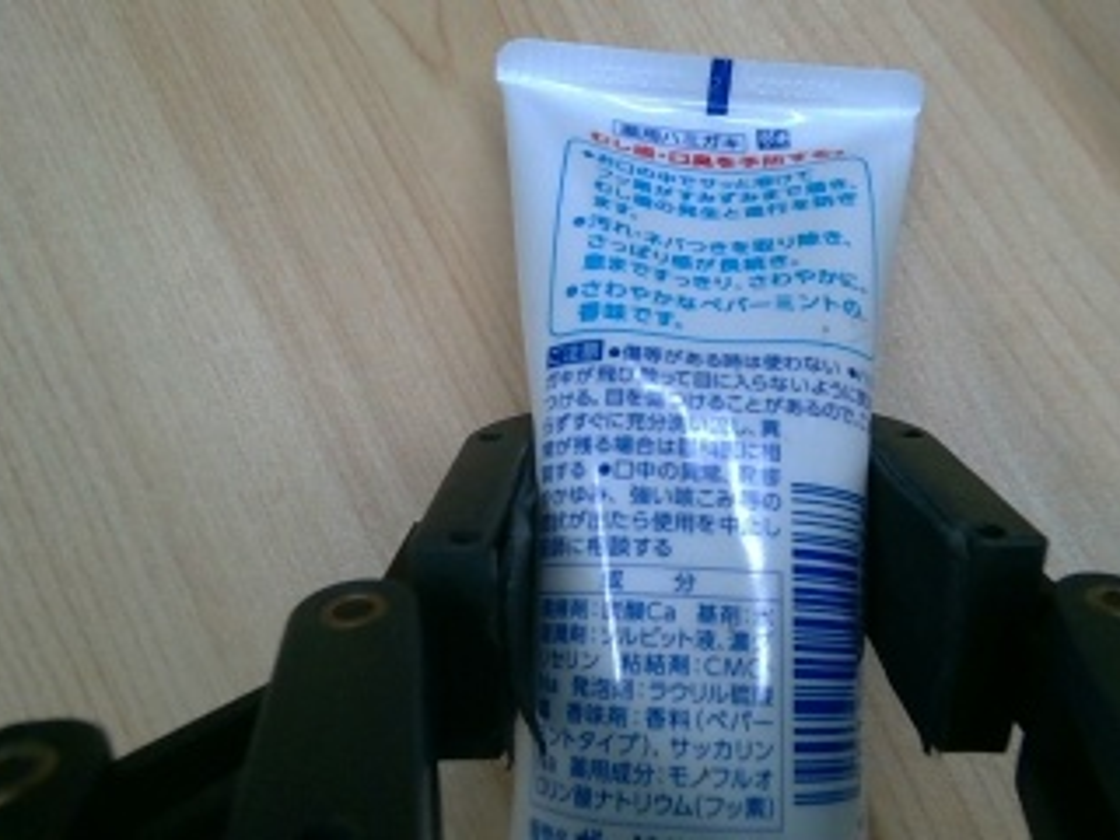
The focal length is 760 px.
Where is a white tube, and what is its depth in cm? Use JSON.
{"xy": [698, 435], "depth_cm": 7.9}
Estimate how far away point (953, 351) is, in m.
0.116
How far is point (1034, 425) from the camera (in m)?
0.114
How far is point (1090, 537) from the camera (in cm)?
11.1
